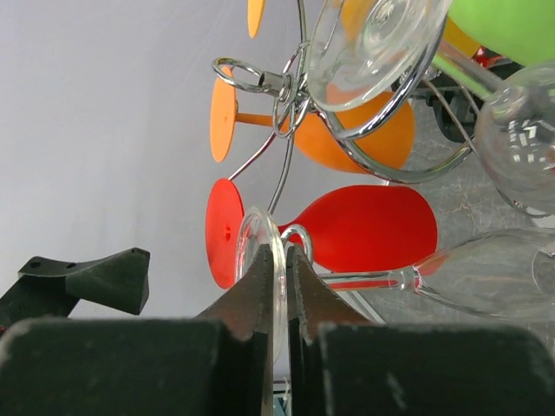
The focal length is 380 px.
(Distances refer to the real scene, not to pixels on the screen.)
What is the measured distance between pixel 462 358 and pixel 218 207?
237mm

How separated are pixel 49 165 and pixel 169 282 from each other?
266mm

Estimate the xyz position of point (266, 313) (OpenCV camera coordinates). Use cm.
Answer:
(-0.2, 2.3, 8.2)

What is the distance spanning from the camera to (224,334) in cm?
3.7

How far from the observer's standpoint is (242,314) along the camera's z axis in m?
0.080

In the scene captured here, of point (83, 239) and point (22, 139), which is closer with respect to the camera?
point (22, 139)

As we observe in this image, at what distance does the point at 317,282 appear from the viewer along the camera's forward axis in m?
0.101

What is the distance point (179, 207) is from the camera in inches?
24.77

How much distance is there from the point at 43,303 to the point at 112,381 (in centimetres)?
32.6

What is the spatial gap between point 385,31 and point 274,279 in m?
0.087

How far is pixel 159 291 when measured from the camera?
668 mm

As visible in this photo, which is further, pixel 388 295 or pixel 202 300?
pixel 202 300

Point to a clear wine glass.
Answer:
[526,275]

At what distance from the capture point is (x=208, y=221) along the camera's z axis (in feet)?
0.925

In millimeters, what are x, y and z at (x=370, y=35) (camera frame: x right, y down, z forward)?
(32, -60, 129)

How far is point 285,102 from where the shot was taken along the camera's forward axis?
0.218 m

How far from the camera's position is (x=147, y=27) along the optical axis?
529 mm

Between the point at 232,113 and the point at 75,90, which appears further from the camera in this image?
the point at 75,90
